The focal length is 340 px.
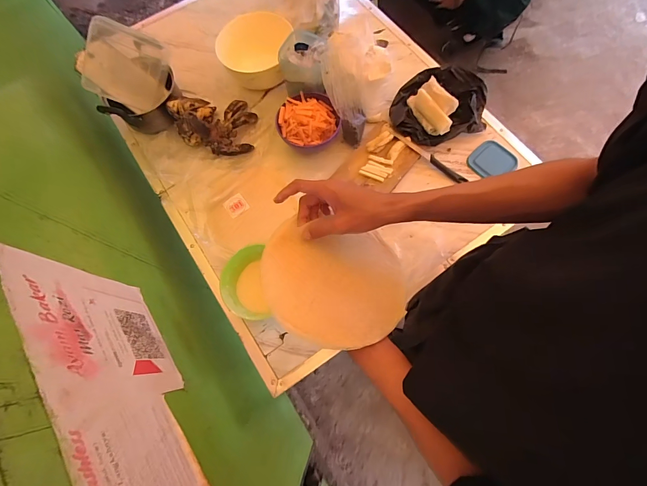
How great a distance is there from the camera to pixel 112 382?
42.2cm

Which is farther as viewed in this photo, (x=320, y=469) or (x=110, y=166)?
(x=320, y=469)

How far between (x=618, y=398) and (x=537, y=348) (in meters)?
0.061

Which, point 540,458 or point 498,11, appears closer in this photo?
point 540,458

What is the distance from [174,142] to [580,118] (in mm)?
1899

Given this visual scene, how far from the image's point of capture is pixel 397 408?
410 millimetres

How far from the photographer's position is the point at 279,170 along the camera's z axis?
2.686ft

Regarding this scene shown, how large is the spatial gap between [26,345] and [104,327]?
139 millimetres

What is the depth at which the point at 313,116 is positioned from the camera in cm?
77.7

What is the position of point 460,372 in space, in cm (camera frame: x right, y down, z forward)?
(13.7, 12.9, 33.7)

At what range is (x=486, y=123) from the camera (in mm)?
823

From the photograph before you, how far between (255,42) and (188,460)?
894 mm

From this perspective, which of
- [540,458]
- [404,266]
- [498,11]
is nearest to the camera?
[540,458]

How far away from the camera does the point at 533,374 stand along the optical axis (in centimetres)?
29.0

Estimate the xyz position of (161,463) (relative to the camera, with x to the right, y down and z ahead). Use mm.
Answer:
(-199, 272, 416)

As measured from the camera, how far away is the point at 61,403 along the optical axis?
33.6 cm

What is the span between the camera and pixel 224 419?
0.663 m

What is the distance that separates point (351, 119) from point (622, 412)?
2.249 ft

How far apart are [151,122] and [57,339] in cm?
61.7

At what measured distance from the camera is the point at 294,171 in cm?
82.5

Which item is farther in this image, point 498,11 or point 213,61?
point 498,11

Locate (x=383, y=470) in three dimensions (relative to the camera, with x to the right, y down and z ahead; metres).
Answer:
(0.223, 0.850, 1.260)

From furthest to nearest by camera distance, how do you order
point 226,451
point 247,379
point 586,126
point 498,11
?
1. point 586,126
2. point 498,11
3. point 247,379
4. point 226,451
